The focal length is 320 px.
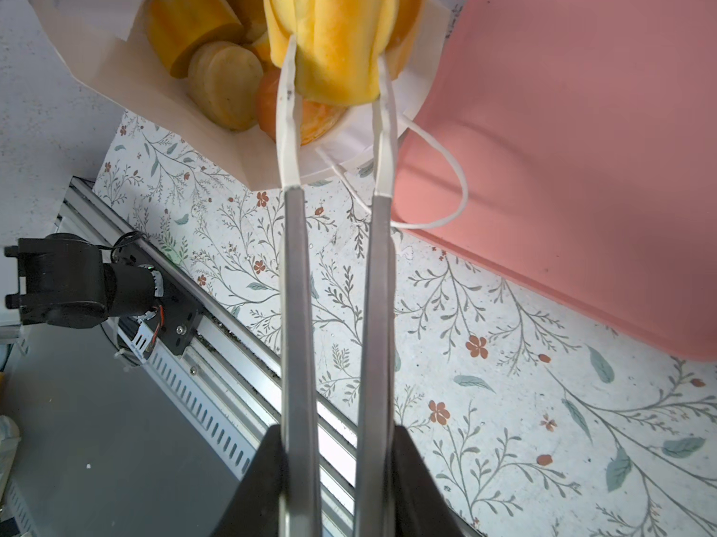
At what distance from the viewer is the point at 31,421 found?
1.666 feet

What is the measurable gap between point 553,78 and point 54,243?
1.590 feet

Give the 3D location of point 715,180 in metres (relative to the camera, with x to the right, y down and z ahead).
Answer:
(0.242, -0.056, 0.231)

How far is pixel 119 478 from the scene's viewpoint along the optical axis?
1.362ft

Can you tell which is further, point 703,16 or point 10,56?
point 10,56

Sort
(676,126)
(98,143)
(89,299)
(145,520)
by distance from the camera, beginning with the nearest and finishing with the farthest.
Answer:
(676,126), (89,299), (145,520), (98,143)

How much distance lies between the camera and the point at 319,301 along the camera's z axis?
1.099ft

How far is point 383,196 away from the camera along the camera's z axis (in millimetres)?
106

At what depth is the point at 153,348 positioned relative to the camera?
16.40 inches

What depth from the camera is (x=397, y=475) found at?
0.076 meters

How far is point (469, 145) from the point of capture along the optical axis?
29.3 centimetres

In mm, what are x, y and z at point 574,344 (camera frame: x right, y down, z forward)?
(163, 54, 253)

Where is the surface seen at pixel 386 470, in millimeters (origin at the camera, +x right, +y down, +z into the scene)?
(7, 46, 79)

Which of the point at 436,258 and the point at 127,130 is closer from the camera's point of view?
the point at 436,258

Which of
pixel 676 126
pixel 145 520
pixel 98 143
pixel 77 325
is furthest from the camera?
pixel 98 143

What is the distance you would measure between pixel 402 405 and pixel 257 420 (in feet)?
0.543

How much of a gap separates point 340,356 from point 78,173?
598mm

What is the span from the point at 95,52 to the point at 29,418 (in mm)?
645

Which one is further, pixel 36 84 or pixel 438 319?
pixel 36 84

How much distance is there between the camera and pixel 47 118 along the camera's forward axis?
480mm

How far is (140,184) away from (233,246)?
22.2 centimetres

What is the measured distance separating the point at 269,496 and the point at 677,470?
0.947 feet

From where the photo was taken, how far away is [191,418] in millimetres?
380
